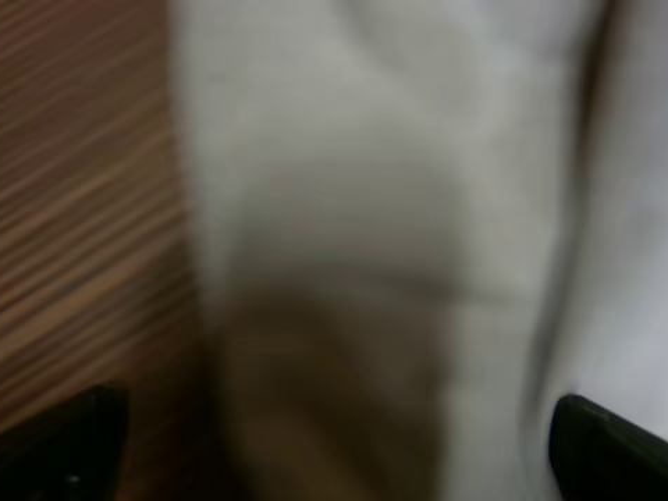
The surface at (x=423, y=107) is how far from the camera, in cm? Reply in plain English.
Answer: Around 10.9 cm.
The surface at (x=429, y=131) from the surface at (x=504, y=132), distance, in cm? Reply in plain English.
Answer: The distance is about 1.8 cm.
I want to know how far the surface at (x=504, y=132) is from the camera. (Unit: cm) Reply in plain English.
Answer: Roughly 10.9 cm from the viewpoint.
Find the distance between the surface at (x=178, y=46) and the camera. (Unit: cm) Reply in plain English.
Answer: 11.0 cm.
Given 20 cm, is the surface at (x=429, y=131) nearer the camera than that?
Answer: yes
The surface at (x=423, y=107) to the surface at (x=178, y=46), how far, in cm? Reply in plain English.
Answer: Somewhere around 6.2 cm.
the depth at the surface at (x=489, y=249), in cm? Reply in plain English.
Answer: Roughly 10.6 cm.
